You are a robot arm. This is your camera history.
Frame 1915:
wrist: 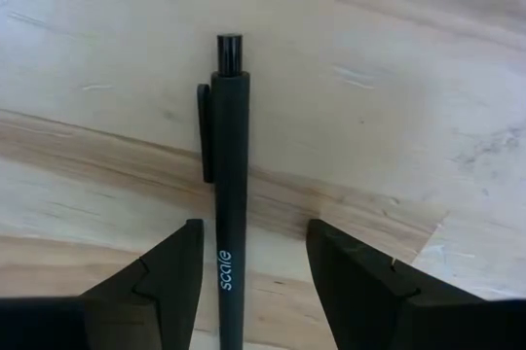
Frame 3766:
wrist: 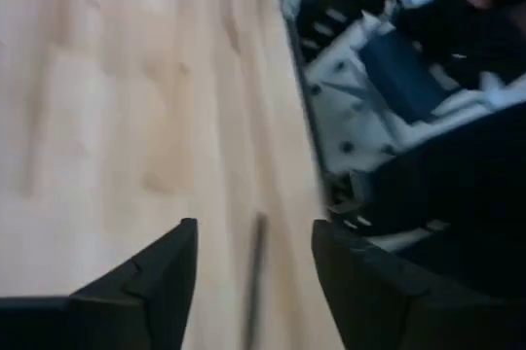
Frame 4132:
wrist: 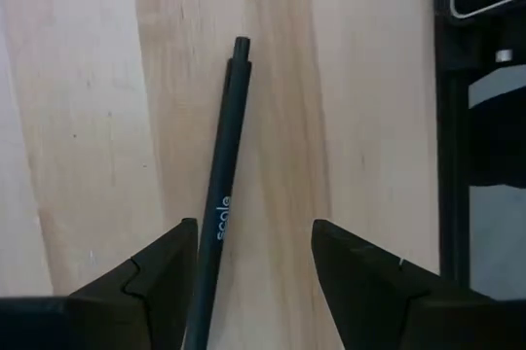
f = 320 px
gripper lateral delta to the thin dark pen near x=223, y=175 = 1.2 centimeters left
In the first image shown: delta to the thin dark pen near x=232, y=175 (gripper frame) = 0.9 centimeters left, 2.1 centimeters up, 0.1 centimeters back
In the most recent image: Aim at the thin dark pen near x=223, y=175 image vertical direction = Up
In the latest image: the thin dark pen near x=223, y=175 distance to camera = 13.5 centimeters
